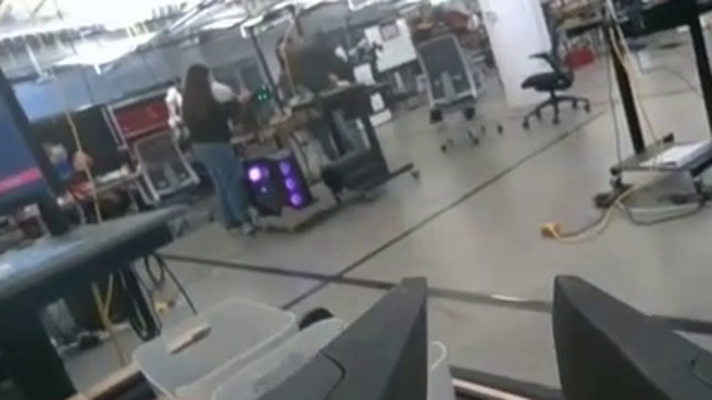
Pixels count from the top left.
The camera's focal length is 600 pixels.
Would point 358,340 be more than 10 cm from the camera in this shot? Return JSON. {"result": false}
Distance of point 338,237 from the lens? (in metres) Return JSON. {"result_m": 4.23}
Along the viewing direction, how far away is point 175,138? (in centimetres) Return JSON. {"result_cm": 536}
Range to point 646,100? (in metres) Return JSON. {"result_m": 3.97}
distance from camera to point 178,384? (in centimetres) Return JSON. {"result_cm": 75}
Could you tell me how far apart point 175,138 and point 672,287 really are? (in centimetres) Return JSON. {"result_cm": 433}
